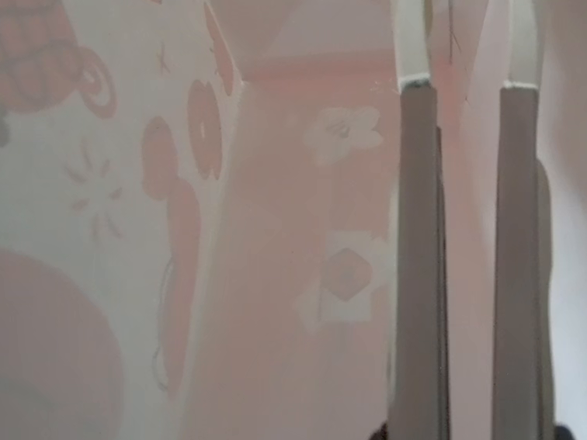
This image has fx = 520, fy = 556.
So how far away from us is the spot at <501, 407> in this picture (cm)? The camera is 8.2 centimeters from the spot at <501, 407>.
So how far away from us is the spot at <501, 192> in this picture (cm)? The camera is 9.0 centimeters from the spot at <501, 192>.
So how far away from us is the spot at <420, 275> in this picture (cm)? The camera is 9.1 centimeters from the spot at <420, 275>.
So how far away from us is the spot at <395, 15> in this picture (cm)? The camera is 11.2 centimeters from the spot at <395, 15>.
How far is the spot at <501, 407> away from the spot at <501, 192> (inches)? I get 1.4 inches.
